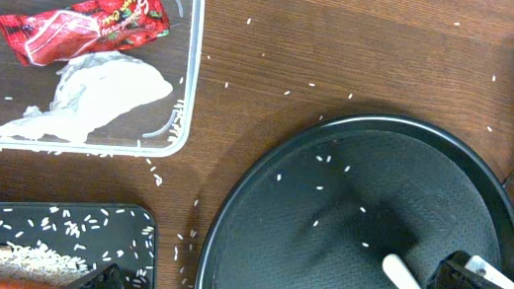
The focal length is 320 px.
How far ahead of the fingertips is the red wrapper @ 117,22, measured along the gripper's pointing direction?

240 millimeters

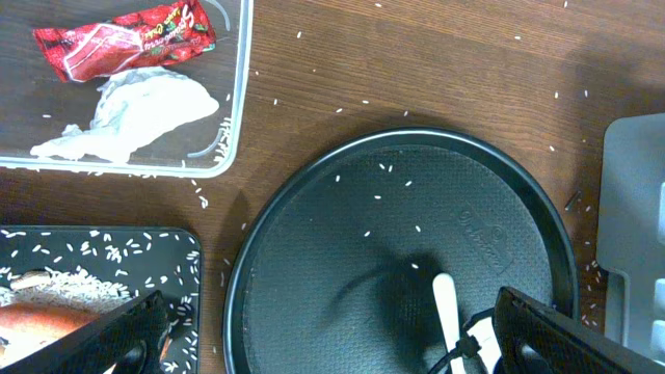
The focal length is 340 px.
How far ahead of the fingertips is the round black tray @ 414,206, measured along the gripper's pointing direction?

227 millimeters

